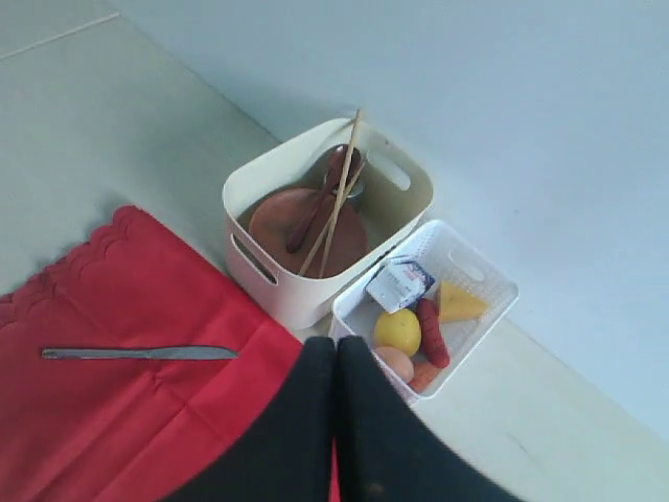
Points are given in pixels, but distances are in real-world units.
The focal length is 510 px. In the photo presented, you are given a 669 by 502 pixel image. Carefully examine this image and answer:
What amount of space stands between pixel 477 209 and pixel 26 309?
0.548m

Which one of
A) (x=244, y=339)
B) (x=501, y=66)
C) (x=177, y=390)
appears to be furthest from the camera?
(x=244, y=339)

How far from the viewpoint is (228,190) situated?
585 mm

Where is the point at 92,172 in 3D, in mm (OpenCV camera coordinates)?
(-339, -83, 736)

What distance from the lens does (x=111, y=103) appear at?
821mm

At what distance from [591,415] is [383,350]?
29.4cm

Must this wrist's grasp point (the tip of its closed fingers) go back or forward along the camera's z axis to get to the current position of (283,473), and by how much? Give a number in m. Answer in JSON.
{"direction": "back", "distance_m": 0.054}

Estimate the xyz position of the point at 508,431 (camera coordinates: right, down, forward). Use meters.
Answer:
(0.213, 0.242, 0.627)

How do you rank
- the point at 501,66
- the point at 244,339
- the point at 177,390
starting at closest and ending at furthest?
the point at 501,66, the point at 177,390, the point at 244,339

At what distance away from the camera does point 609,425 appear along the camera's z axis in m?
0.659

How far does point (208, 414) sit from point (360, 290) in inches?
8.69

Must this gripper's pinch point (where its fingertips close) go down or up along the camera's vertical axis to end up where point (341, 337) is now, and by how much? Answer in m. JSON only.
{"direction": "down", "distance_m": 0.089}

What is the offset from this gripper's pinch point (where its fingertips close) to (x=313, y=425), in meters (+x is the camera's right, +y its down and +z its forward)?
(-0.004, -0.004, -0.040)

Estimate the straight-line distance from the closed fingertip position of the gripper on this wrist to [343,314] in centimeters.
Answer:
52.8

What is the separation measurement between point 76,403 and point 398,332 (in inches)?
14.15

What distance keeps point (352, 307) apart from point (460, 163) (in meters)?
0.225

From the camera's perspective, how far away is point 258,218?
0.642 meters

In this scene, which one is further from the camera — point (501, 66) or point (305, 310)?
point (305, 310)

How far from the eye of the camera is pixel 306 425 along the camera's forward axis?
7.9cm

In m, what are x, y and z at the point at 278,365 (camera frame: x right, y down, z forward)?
(-0.063, 0.159, 0.608)

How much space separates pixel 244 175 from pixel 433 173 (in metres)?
0.241

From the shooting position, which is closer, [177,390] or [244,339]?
[177,390]

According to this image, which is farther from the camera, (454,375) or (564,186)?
(454,375)

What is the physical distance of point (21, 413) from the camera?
532mm

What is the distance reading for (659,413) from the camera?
644mm

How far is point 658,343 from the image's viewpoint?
58.6 cm

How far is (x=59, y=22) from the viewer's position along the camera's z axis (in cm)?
91.1
